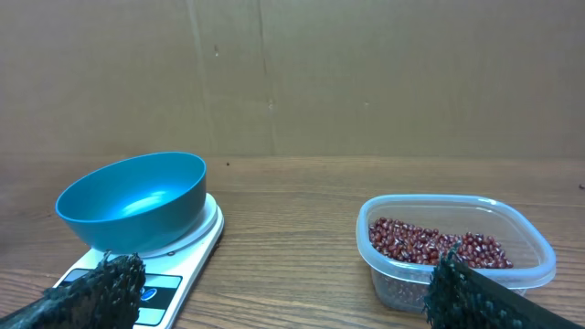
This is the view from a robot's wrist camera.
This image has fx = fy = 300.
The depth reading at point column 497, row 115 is 21.0 inches.
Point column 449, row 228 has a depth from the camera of 13.1 inches.
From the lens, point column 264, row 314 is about 11.6 inches away.
